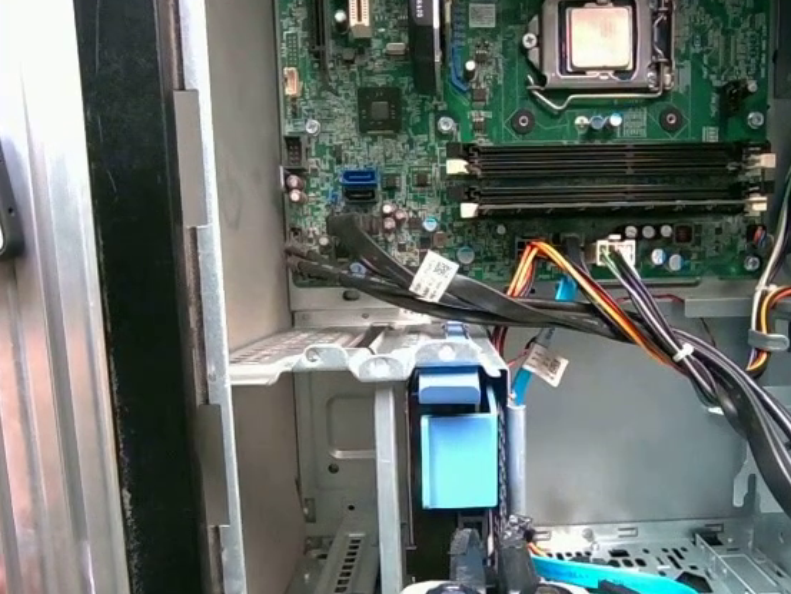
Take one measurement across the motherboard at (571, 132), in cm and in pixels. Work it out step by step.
Real size ≈ 24.5 cm
Opposite edges: (283, 132), (765, 132)
Size in the image = 765 - 283 = 482 px
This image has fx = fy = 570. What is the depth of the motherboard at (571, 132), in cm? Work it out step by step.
Distance from the camera = focal length × real size / size in the image = 570 × 24.5 / 482 = 29.0 cm
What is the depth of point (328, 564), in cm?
27.6
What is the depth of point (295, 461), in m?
0.30
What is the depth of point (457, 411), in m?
0.16
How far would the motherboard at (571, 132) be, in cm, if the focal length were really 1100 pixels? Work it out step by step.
Distance from the camera = focal length × real size / size in the image = 1100 × 24.5 / 482 = 55.9 cm
